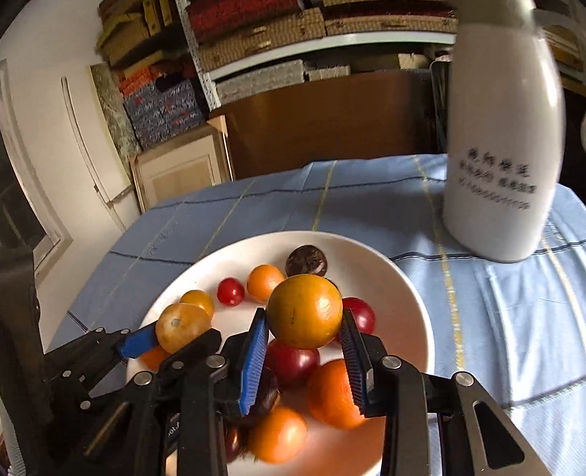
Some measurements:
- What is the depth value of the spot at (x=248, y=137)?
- Somewhere near 101.4 cm.
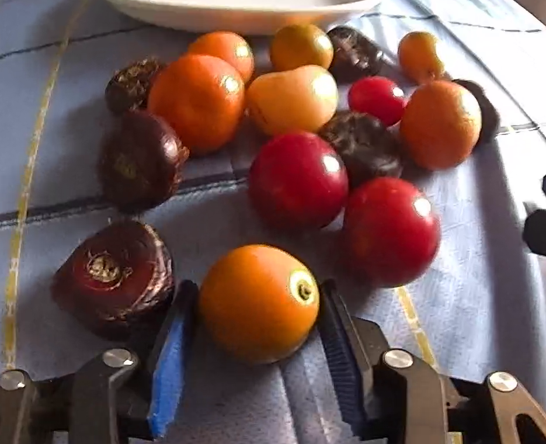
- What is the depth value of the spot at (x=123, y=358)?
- Somewhere near 7.6 cm.
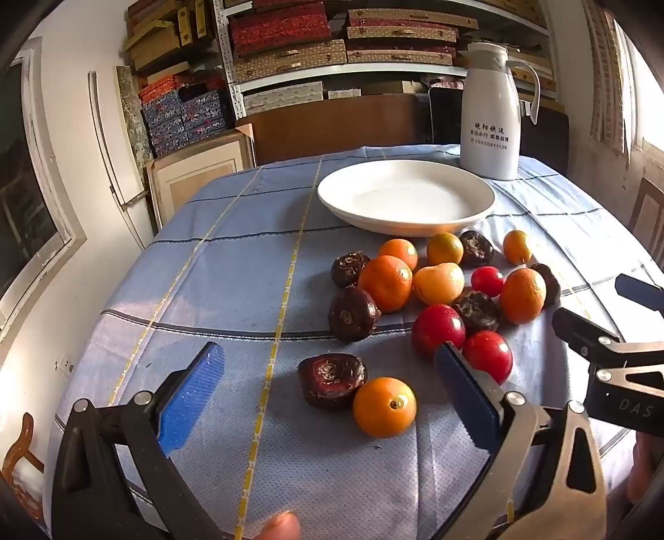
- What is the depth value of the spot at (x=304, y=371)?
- Somewhere near 15.7 cm.
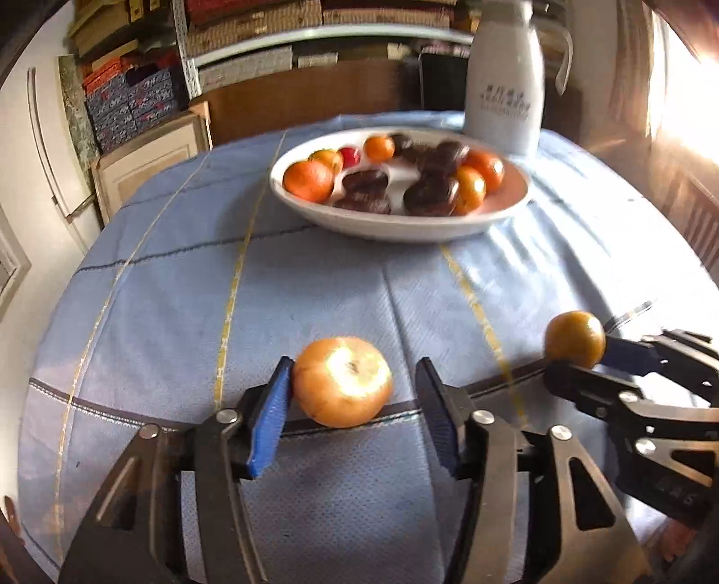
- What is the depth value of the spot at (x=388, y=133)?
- Somewhere near 33.0 cm.
